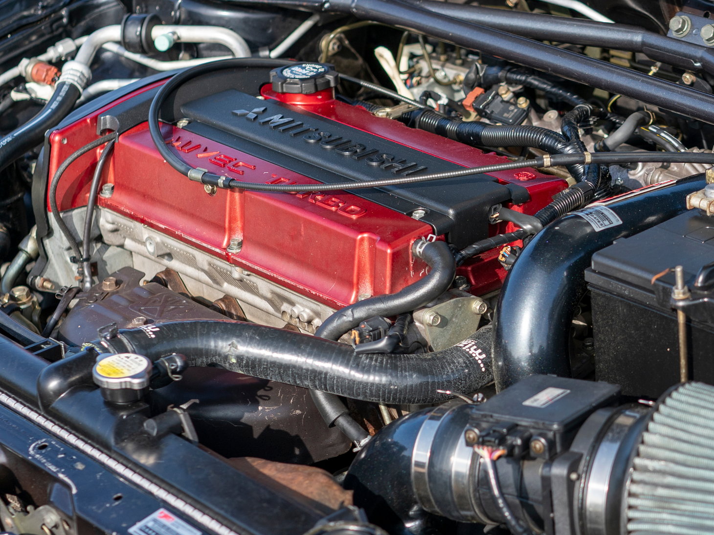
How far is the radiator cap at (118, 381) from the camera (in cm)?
197.9
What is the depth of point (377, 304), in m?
2.116
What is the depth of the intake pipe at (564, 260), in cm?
204.6
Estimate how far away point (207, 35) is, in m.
2.538
